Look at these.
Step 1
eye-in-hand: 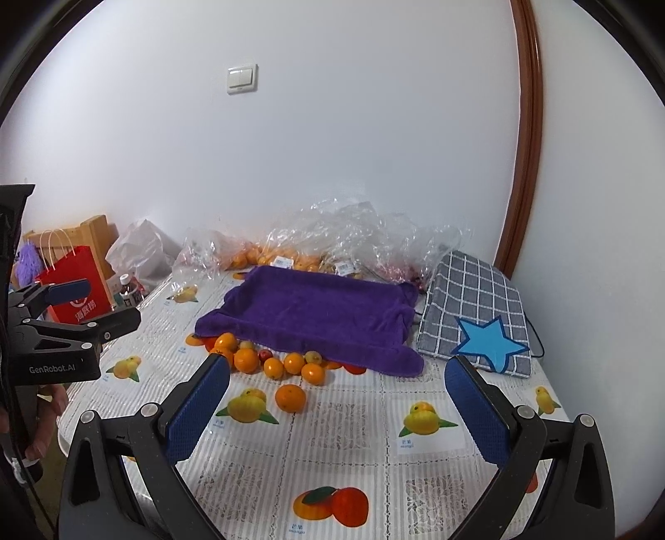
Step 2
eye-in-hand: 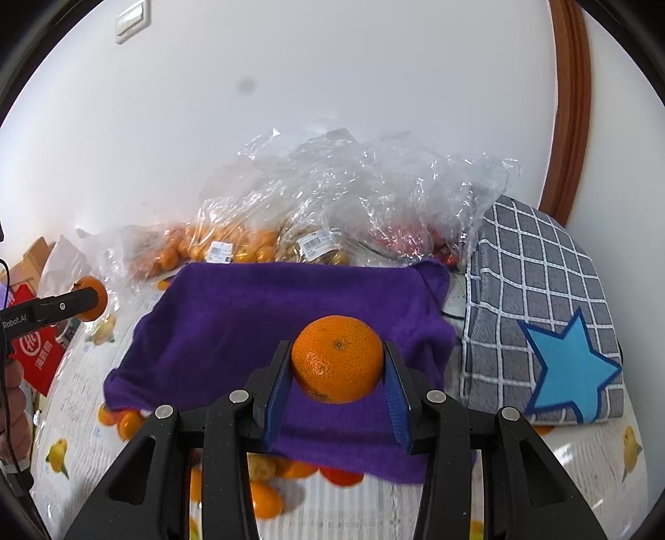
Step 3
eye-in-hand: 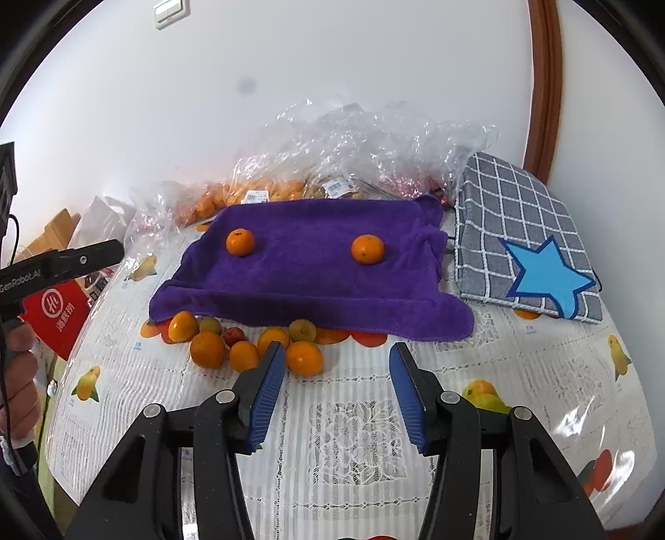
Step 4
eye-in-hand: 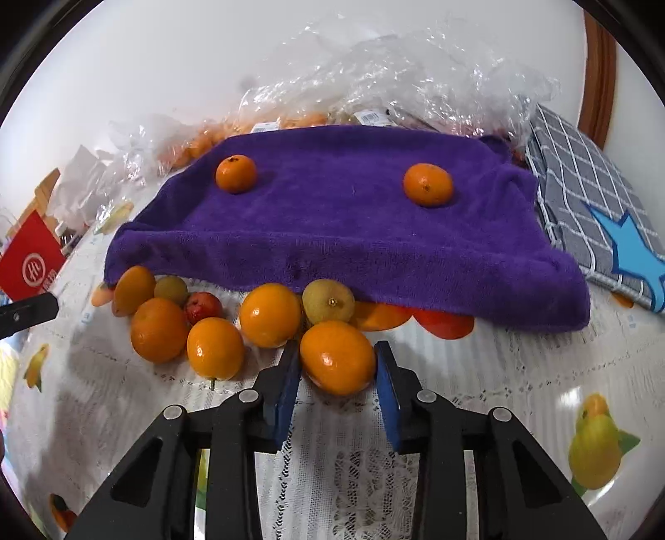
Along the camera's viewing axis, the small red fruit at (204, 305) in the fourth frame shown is five inches out.
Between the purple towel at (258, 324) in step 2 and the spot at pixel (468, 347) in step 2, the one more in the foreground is the spot at pixel (468, 347) in step 2.
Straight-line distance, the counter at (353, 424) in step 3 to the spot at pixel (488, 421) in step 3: six inches.
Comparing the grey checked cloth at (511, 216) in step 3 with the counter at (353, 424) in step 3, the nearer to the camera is the counter.
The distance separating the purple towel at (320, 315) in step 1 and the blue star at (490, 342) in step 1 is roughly thirteen inches.
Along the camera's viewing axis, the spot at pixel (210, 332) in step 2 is eleven inches out.
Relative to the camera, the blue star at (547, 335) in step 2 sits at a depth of eight inches.
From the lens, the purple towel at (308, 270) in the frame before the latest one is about thirteen inches away.
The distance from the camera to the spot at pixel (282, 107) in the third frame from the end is thirteen inches.
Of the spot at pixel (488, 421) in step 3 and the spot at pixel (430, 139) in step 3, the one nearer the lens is the spot at pixel (488, 421) in step 3.
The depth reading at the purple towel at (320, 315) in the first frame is twenty inches.
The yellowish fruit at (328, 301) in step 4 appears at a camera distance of five inches.
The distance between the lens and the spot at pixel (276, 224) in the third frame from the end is fifteen inches.
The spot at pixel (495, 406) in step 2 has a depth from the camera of seven inches.
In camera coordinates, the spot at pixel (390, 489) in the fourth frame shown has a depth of three inches.
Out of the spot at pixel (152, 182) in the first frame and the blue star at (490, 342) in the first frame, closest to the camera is the blue star at (490, 342) in the first frame.
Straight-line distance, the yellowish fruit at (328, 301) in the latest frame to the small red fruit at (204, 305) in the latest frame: three inches.
